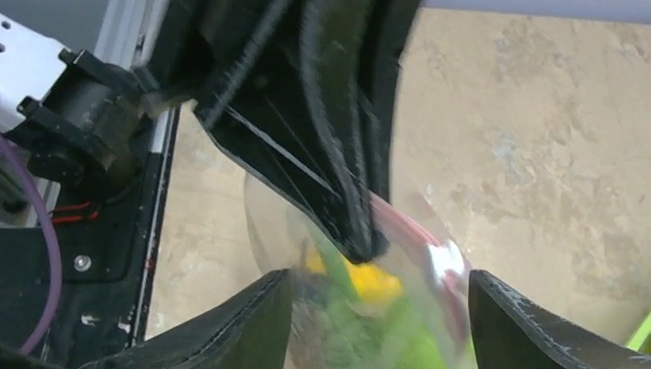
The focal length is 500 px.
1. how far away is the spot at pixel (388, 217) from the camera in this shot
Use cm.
17.6cm
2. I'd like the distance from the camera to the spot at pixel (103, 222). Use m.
0.487m
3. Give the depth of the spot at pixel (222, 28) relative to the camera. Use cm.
14.0cm
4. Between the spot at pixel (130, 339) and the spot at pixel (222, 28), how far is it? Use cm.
37.8cm
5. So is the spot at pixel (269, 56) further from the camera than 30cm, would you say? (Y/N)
N
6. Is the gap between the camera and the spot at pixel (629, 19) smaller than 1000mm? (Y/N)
Y
